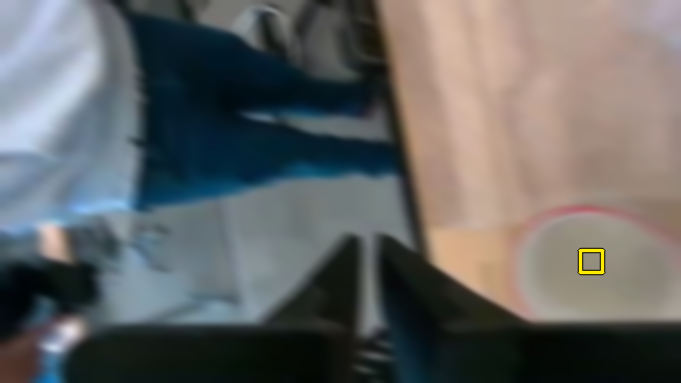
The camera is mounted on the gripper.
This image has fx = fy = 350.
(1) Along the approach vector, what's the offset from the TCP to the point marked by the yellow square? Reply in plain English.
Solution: It's 5.5 inches.
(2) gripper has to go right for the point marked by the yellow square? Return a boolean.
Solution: True
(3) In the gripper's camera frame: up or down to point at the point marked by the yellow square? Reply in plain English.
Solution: It has to go down to point at the point marked by the yellow square.
